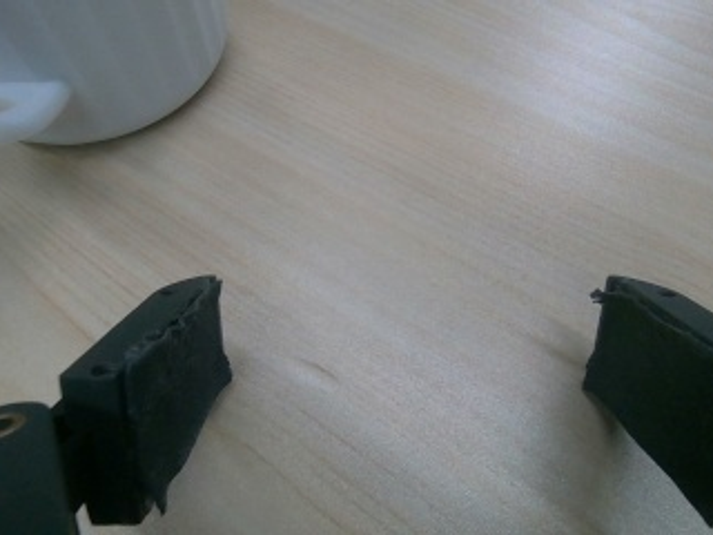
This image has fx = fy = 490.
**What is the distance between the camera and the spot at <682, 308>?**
It's roughly 7.2 cm from the lens.

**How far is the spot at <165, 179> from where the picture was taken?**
13.2 cm or so.

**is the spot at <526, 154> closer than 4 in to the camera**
no

